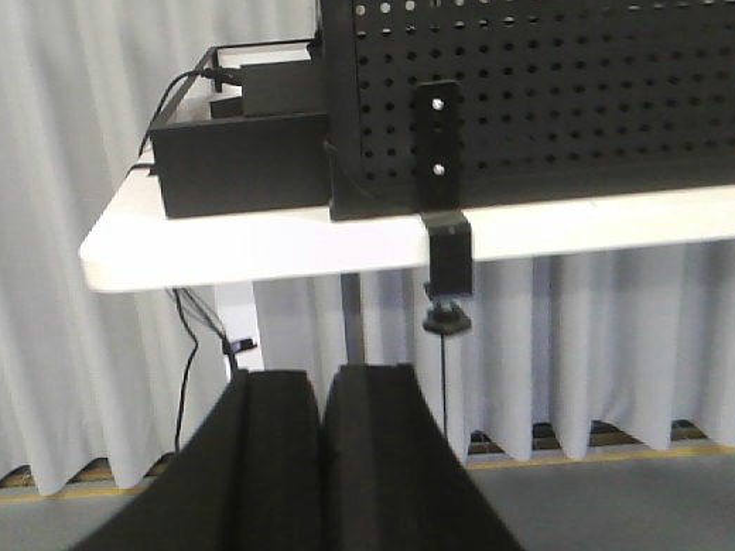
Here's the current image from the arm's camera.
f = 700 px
Operator: What distance separates pixel 28,214 from pixel 461,65, in millimetres?
Robot: 1047 millimetres.
Operator: Which is closer to where the photo was taken from, pixel 28,214 or pixel 461,65?
Robot: Pixel 461,65.
Operator: What is the depth separation between pixel 224,215 and pixel 274,4, the farther of the two, in millimetres?
Robot: 619 millimetres.
Operator: Find the depth of pixel 697,293. [millimetres]
Robot: 1414 millimetres.
